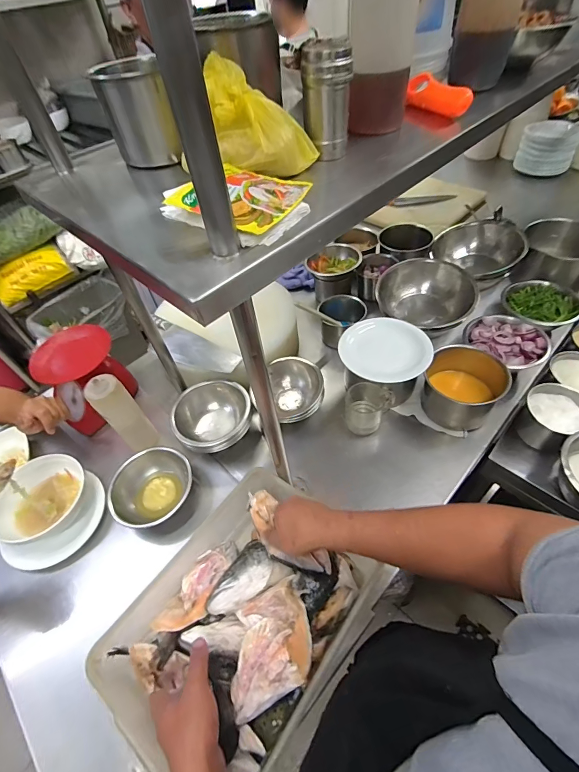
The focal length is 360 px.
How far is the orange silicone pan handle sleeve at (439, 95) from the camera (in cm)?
47.5
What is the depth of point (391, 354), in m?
0.733
